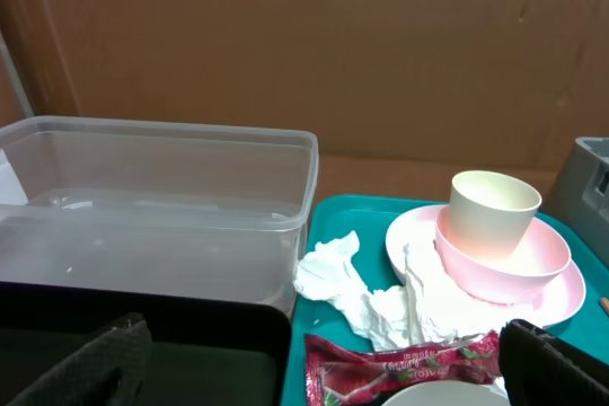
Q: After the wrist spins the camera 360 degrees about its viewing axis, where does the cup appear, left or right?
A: right
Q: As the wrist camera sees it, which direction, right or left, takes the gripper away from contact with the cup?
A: left
